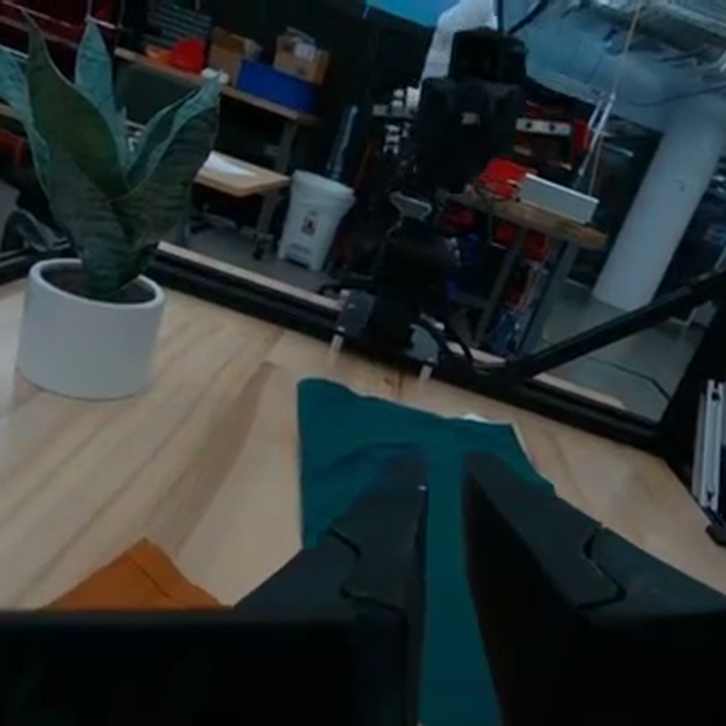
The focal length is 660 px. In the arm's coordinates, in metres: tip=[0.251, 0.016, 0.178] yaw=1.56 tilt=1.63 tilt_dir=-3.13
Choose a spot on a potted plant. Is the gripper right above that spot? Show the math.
Potted plant: at (113, 182)
Going straight down, the gripper lands: below the image
Offset right in the image ≈ -0.190 m
Offset up in the image ≈ 0.333 m
Image right, in the arm's axes = (cos(yaw), sin(yaw)) = (cos(1.56), sin(1.56)) = (0.011, 1.000)
Image up, in the arm's axes = (-sin(yaw), cos(yaw)) = (-1.000, 0.011)
Move = offset right × image right + offset up × image up = -0.190 × (0.011, 1.000) + 0.333 × (-1.000, 0.011) = (-0.335, -0.186) m
New position = tip + move = (0.251, 0.016) + (-0.335, -0.186) = (-0.084, -0.170) m
Length of the move = √((-0.335)² + (-0.186)²) = 0.383 m
Lined up (within 0.02 m)? 0.383 ≥ 0.02, so no
